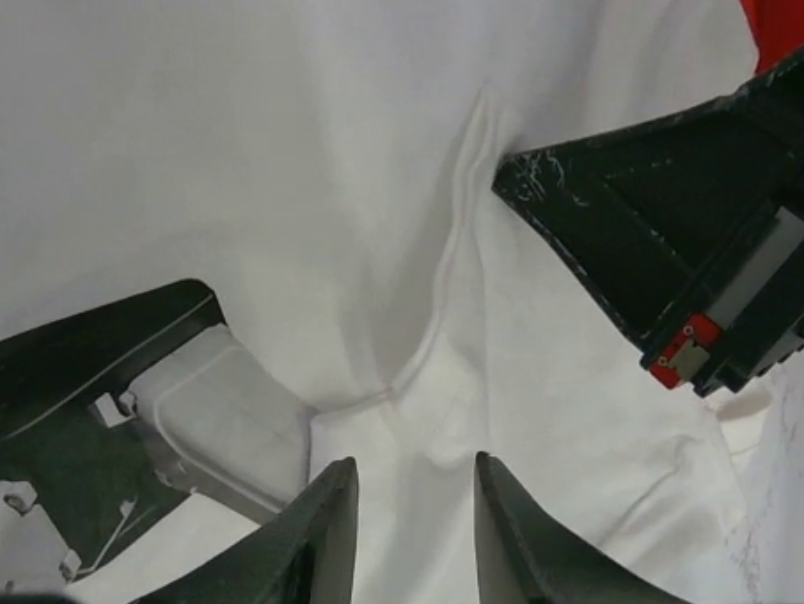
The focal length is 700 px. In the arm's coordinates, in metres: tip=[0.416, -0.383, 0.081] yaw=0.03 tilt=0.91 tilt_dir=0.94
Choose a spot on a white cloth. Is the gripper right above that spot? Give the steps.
White cloth: at (84, 132)
Where the gripper would land: (279, 416)
Offset right in the picture ≈ -0.046 m
Offset up in the picture ≈ 0.072 m
Picture right, in the arm's axes = (cos(yaw), sin(yaw)) = (cos(0.03), sin(0.03)) = (1.000, 0.030)
Picture up, in the arm's axes = (-sin(yaw), cos(yaw)) = (-0.030, 1.000)
Move = offset right × picture right + offset up × picture up = -0.046 × (1.000, 0.030) + 0.072 × (-0.030, 1.000) = (-0.048, 0.071) m
Target = tip + move = (0.416, -0.383) + (-0.048, 0.071) = (0.368, -0.312) m
Length of the move = √((-0.048)² + 0.071²) = 0.086 m
Lined up (within 0.02 m)? 0.086 ≥ 0.02, so no
